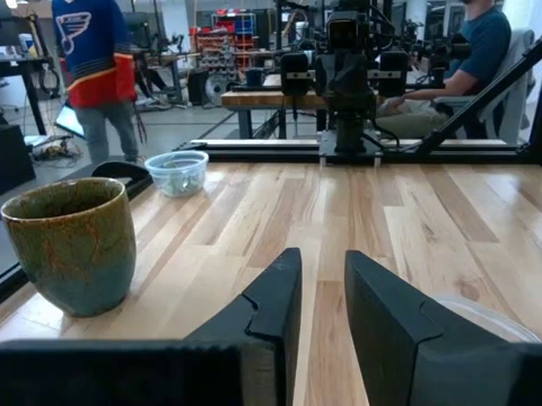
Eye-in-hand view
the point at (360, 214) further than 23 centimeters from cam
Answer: yes
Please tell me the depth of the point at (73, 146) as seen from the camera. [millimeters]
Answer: Around 3992 millimeters.
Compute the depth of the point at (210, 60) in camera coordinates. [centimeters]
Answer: Its depth is about 474.6 centimeters.
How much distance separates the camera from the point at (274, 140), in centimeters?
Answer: 84.0 centimeters or so.
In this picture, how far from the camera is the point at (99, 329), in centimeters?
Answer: 34.4 centimeters from the camera.
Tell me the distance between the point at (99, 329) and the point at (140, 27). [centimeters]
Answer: My estimate is 512.9 centimeters.
